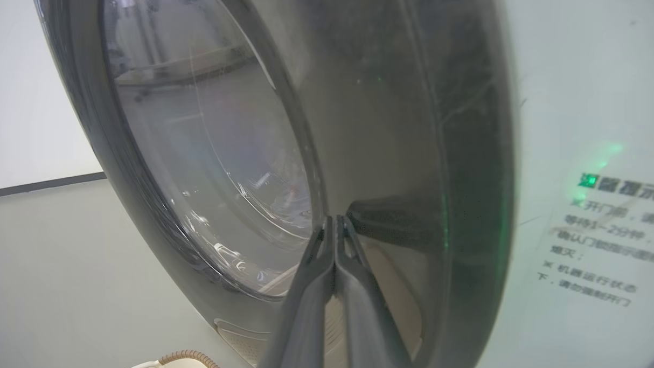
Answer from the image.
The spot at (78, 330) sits 56.7 cm from the camera.
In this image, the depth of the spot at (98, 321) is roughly 58.7 cm.
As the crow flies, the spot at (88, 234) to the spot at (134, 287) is 39.5 cm.
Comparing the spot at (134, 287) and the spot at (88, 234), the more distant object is the spot at (88, 234).
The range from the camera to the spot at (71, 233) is 88.6 cm.
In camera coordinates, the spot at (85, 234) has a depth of 87.8 cm.
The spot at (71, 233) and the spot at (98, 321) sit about 49.5 cm from each other.
